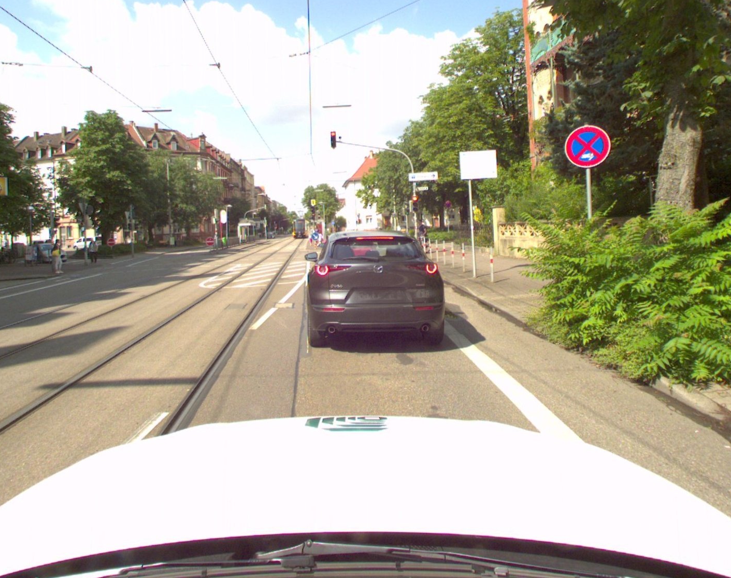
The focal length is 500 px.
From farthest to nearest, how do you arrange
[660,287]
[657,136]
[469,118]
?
[469,118] → [657,136] → [660,287]

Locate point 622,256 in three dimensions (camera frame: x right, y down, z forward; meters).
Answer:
(3.21, -0.43, 6.49)

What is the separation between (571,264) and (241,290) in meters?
8.72

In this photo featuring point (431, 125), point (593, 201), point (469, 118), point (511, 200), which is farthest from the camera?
point (431, 125)

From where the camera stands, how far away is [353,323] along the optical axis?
612 cm

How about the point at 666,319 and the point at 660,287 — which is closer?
the point at 666,319

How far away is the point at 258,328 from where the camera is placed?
784 centimetres

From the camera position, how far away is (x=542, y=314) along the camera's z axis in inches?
304

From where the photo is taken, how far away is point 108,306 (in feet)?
36.9

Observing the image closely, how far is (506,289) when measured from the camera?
12.1 metres

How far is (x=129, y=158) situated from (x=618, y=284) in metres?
49.6

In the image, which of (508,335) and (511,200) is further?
(511,200)

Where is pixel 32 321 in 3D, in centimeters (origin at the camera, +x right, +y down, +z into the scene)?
(-640, 60, 946)

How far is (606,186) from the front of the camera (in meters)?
13.7

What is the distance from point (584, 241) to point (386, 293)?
8.59ft

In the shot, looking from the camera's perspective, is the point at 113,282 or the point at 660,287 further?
the point at 113,282

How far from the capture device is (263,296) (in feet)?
38.5

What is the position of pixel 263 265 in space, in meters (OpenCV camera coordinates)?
(-4.67, -1.11, 22.52)

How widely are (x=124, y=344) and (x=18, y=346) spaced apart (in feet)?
5.41

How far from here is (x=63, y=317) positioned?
9768 millimetres

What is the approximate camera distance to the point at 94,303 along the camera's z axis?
11731mm

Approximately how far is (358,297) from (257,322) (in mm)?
2819

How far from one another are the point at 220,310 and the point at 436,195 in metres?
36.1
